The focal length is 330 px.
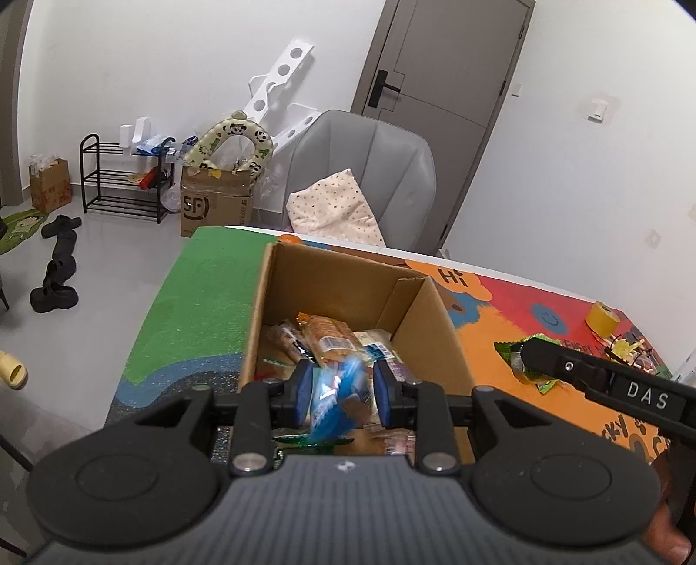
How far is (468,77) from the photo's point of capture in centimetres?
154.2

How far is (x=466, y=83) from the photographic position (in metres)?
1.566

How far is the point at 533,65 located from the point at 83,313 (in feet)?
8.660

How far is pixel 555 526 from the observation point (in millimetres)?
36

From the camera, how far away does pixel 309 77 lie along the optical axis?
151.3 cm

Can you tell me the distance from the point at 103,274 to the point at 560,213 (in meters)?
2.161

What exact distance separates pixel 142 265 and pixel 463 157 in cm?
197.9

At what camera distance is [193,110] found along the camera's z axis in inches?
60.06

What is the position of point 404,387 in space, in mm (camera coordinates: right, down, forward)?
(21, 34, 111)

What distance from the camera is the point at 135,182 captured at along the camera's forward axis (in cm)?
155.6

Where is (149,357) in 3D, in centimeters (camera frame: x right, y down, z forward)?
(-18.4, 6.2, 26.2)

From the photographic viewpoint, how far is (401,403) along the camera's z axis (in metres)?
0.104

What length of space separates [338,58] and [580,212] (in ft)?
4.754

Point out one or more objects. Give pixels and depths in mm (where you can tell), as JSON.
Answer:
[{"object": "yellow tape roll", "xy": [603, 315], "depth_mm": 545}, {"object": "blue snack packet", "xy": [344, 387]}, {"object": "open cardboard box", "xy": [348, 265], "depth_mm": 303}, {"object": "grey chair", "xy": [361, 174], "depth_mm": 1037}, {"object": "green snack", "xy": [513, 348]}]

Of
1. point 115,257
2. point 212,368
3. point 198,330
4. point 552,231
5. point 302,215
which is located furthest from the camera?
point 115,257

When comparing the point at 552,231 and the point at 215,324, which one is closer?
the point at 215,324

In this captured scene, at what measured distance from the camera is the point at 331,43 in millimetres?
1398

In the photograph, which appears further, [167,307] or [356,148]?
[356,148]
